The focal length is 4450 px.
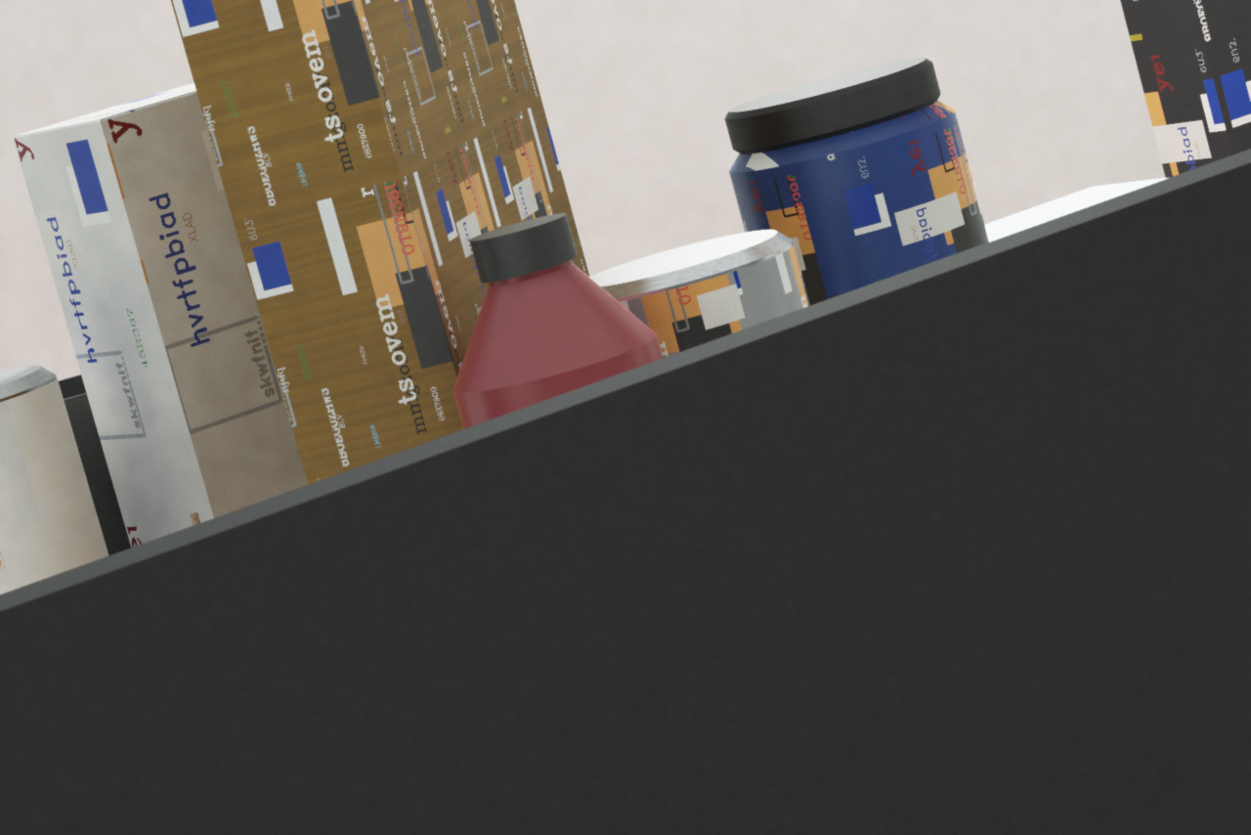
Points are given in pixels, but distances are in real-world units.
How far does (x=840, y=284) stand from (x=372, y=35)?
0.739 ft

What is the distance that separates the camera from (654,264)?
55.01 inches

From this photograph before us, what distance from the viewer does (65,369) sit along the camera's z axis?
5308 millimetres

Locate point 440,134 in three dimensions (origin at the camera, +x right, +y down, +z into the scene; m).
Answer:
(-0.058, -0.089, 1.396)

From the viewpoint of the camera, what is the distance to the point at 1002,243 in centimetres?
94.6

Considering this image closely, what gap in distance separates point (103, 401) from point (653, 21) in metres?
3.380

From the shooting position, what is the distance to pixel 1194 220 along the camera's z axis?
96.1 centimetres

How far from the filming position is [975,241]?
4.974ft

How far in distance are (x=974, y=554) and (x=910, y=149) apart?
58.4 centimetres

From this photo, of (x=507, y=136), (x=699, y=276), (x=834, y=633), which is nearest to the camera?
(x=834, y=633)

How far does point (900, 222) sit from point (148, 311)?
25.4cm

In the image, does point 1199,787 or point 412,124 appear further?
point 412,124

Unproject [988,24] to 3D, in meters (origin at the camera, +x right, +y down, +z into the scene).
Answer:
(0.383, -0.414, 4.698)

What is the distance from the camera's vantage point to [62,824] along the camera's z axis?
0.812m

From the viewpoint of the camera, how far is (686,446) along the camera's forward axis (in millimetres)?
888

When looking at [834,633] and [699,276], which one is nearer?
[834,633]

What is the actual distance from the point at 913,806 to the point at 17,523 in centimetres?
60.2

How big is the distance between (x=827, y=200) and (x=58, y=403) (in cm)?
26.6

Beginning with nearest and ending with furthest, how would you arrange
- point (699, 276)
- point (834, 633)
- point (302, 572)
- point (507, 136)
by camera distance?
point (302, 572) < point (834, 633) < point (699, 276) < point (507, 136)

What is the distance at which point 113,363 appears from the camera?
150.4 cm

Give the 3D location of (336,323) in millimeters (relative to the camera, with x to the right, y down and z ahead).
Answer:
(-88, -29, 1353)

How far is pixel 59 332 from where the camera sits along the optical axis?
530.0cm

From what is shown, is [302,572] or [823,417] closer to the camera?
[302,572]
